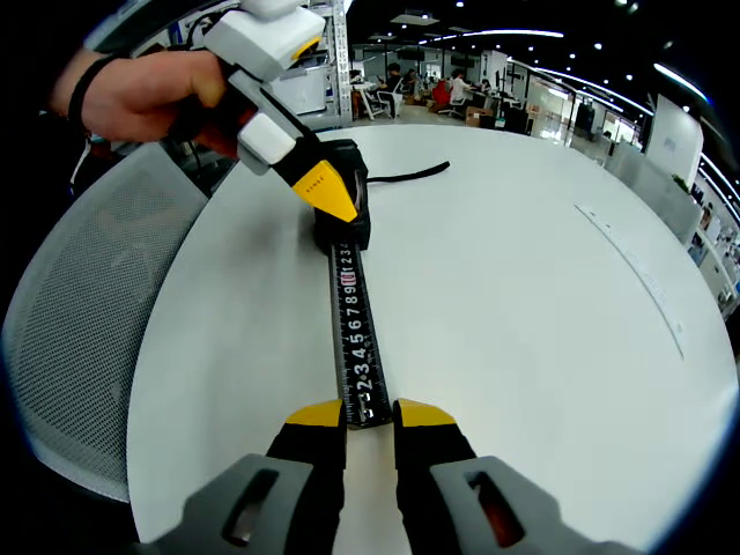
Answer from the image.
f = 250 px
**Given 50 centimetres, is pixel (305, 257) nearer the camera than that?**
yes

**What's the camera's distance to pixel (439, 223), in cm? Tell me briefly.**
Roughly 23.8 centimetres from the viewpoint.

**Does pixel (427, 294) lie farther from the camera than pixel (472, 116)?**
no

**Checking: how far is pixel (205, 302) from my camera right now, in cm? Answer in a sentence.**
The camera is 18.1 centimetres from pixel (205, 302).

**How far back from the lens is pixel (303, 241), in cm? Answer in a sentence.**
It's 22.7 centimetres away.

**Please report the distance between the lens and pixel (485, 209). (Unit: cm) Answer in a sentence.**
It's roughly 25.6 centimetres from the lens.

